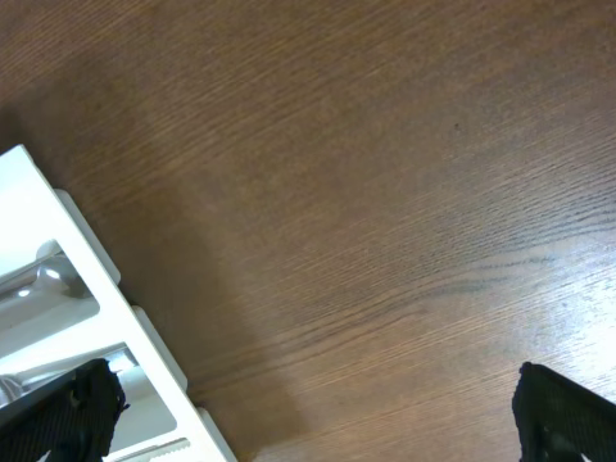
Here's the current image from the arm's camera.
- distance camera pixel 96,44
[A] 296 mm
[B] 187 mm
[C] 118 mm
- A
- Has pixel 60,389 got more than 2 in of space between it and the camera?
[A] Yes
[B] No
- A
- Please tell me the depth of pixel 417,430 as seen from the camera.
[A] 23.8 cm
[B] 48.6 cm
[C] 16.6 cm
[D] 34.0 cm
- D
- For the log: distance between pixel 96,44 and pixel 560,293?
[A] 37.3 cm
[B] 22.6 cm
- A
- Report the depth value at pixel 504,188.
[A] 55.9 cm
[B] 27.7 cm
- B
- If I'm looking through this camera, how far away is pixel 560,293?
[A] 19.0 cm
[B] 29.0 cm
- B
